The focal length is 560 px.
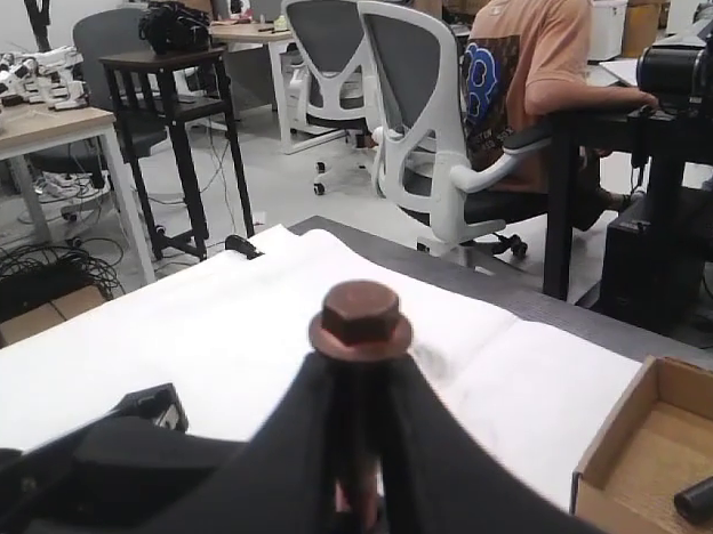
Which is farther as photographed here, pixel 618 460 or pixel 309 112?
pixel 309 112

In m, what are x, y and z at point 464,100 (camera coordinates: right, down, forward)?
(0.308, -0.475, 1.581)

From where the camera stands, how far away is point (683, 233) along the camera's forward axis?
1.644 meters

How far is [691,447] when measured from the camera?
1.436 feet

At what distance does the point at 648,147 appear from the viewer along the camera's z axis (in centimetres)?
119.7

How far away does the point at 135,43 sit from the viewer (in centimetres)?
221.8

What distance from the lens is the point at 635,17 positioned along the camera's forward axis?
16.480 feet

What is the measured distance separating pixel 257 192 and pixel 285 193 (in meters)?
0.156

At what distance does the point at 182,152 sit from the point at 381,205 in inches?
41.55

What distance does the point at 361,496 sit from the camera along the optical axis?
120mm

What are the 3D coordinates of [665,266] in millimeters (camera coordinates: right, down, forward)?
(873, -2, 1591)

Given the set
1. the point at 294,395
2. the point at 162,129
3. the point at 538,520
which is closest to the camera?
the point at 538,520

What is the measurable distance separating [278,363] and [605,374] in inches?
12.01

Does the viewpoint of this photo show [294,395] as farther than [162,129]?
No

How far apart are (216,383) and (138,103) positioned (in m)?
1.772

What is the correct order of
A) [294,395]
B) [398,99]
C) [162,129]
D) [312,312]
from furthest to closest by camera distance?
[162,129] > [398,99] > [312,312] > [294,395]

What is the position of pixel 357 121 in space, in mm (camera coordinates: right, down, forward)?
(3, -709, 2698)

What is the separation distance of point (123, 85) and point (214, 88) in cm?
31.7

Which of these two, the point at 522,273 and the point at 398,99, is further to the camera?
the point at 522,273

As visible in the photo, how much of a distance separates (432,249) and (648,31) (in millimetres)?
4258

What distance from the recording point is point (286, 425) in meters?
0.088

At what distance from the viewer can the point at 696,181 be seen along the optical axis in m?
1.929

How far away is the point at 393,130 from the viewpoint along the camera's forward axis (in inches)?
66.07
